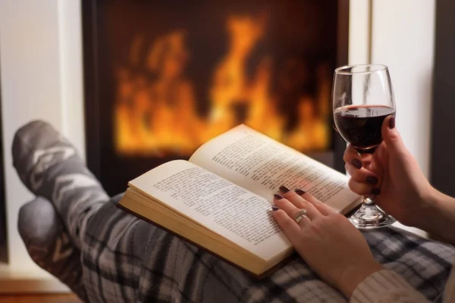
**Question:** What is the distance between the camera and the open book?
A) 98.5 cm
B) 252.3 cm
C) 61.5 cm
D) 157.6 cm
**Answer:** A

**Question:** Longest visible extent of the wine glass at (364, 122)?
A) 10.8 cm
B) 16.8 cm
C) 6.9 cm
**Answer:** B

**Question:** Which one is farther, camera-wise: the gray wool sock at (51, 244) or the red wine?
A) the red wine
B) the gray wool sock
**Answer:** B

